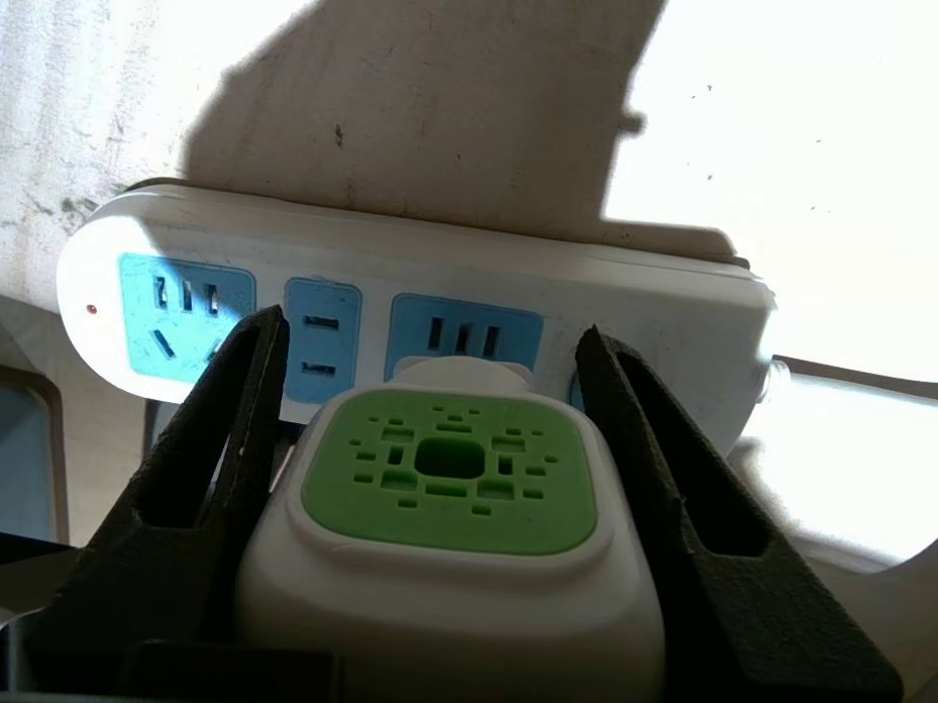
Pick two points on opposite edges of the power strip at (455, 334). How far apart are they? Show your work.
Actual size ≈ 18.9 cm
Edges: (58, 278), (762, 378)
Size in the image = √((762 − 58)² + (378 − 278)²) = 711 px
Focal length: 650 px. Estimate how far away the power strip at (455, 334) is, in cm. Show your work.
Distance from the camera = focal length × actual size ÷ size in the image = 650 × 18.9 ÷ 711 = 17.3 cm
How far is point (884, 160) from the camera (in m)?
0.161
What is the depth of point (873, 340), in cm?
18.5
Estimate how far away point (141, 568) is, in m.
0.072
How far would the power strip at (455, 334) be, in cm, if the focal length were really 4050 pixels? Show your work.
Distance from the camera = focal length × actual size ÷ size in the image = 4050 × 18.9 ÷ 711 = 107.7 cm
